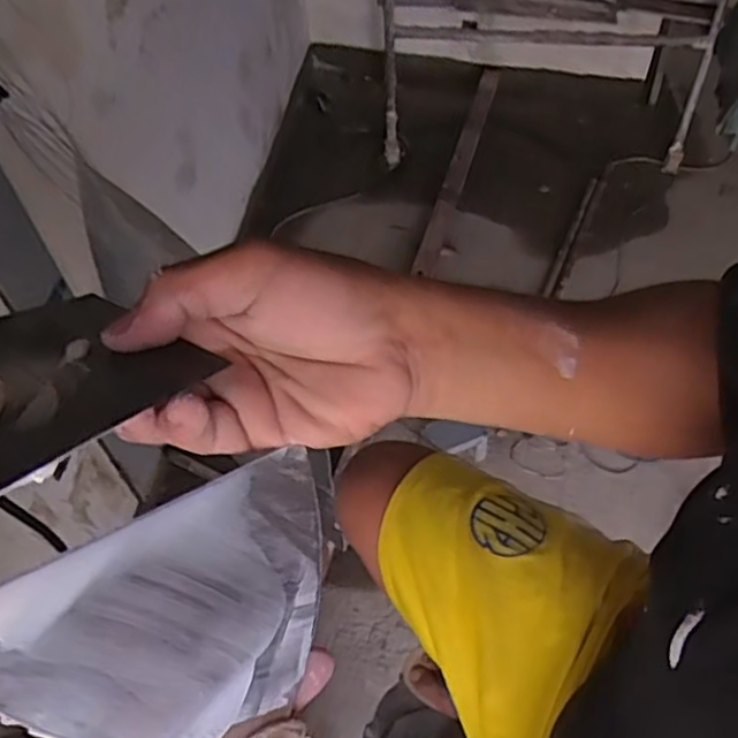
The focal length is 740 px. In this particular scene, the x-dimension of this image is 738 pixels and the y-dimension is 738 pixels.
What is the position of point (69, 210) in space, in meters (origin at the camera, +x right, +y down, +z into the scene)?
(-0.809, -0.432, 2.267)

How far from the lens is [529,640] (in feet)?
1.805

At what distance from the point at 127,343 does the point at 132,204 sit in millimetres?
1476

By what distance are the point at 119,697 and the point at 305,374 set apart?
13.8cm

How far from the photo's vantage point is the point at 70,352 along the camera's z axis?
0.303 metres

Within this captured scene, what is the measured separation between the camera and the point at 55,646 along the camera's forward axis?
0.261 meters

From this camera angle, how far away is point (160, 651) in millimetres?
273

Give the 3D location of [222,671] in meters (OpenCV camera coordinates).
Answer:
(-0.053, 0.113, 0.278)

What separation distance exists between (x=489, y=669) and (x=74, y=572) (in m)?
0.389

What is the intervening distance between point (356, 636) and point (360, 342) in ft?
8.465

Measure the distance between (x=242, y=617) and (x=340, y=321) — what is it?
0.121m

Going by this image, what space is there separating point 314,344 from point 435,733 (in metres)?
0.828

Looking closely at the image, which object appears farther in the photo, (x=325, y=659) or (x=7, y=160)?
(x=7, y=160)

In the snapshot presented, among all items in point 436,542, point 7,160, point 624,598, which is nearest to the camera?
point 624,598

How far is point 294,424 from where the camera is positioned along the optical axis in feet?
1.030

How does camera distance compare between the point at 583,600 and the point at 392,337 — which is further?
the point at 583,600

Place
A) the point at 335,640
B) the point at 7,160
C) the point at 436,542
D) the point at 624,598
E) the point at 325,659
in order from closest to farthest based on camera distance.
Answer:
the point at 325,659
the point at 624,598
the point at 436,542
the point at 7,160
the point at 335,640

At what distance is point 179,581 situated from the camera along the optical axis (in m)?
0.283

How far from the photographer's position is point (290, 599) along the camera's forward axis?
0.295 metres

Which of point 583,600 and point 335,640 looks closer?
point 583,600

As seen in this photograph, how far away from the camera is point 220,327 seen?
32.5 centimetres

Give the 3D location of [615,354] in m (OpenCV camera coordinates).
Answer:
(0.122, -0.008, 0.351)

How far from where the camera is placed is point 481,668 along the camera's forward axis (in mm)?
566
